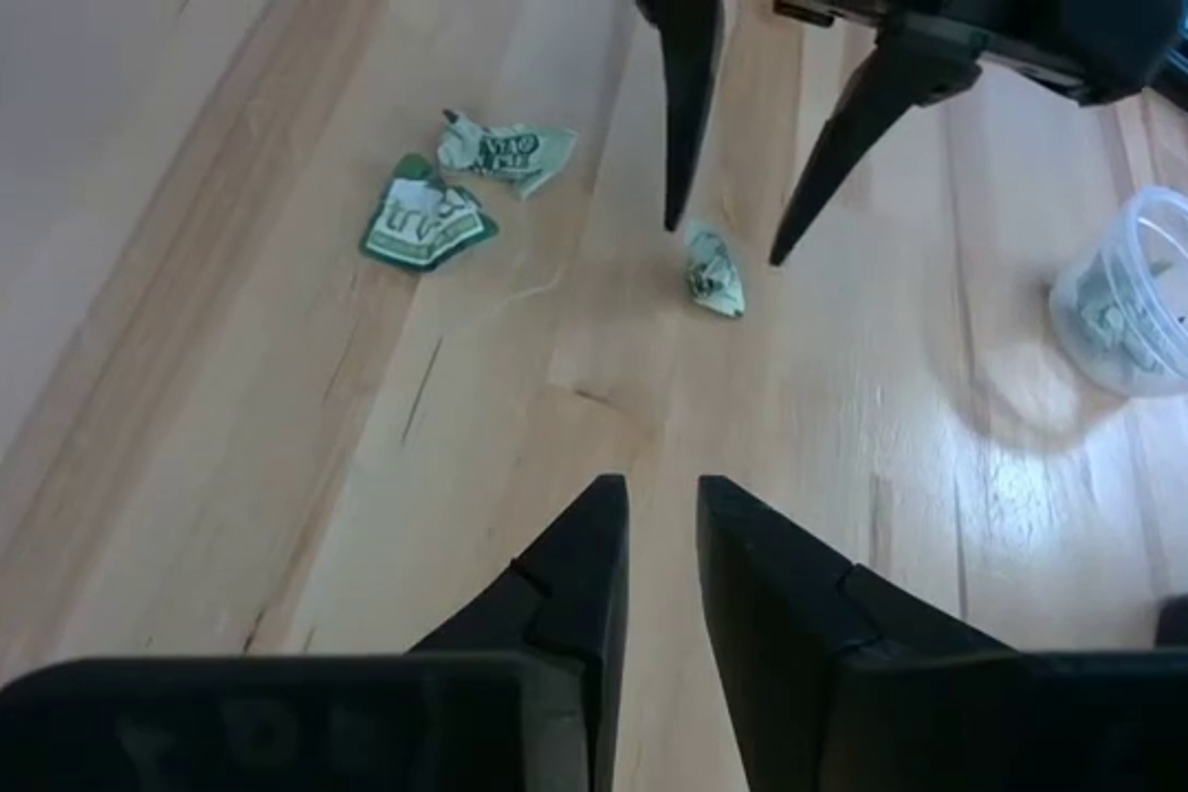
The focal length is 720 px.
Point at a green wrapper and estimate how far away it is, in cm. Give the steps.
Location: (430, 223)
Edge pixels: (396, 265), (454, 188)
Span in pixels = √((454 − 396)² + (265 − 188)²) = 96 px
Real span ≈ 2.9 cm
Distance from the camera = focal length × real span / span in pixels = 720 × 2.9 / 96 = 21.8 cm
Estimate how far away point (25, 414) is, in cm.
16.3
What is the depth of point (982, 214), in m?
0.370
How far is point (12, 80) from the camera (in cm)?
18.9
